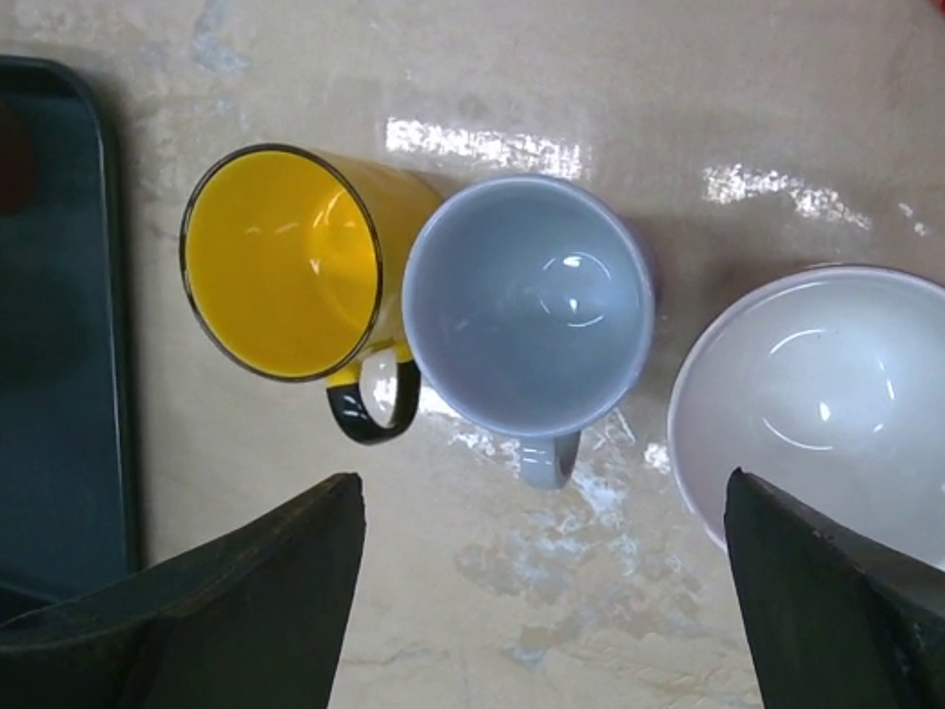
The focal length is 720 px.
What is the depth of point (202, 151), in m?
0.357
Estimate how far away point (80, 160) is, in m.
0.377
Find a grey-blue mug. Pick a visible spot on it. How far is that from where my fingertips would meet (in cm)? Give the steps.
Where the fingertips would meet: pixel (542, 488), depth ≈ 14.9 cm
Grey-blue mug: pixel (528, 291), depth ≈ 30.1 cm
Forward = object depth − fingertip depth = 30.1 − 14.9 = 15.2 cm
Right of the fingertips ≈ -0.7 cm
Down from the fingertips ≈ -6.5 cm
Total distance = √(forward² + right² + down²) = √(15.2² + (-0.7)² + (-6.5)²) = 16.5 cm
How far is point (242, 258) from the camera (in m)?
0.297
